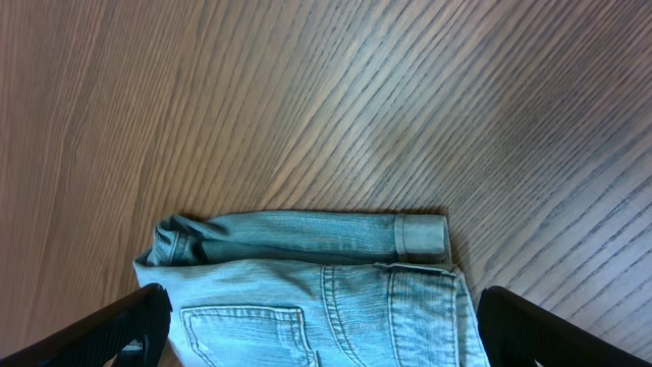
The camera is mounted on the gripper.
| the shorts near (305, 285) depth estimate | 248 millimeters. |
| side offset from the fingertips to the shorts | 14 millimeters to the left. |
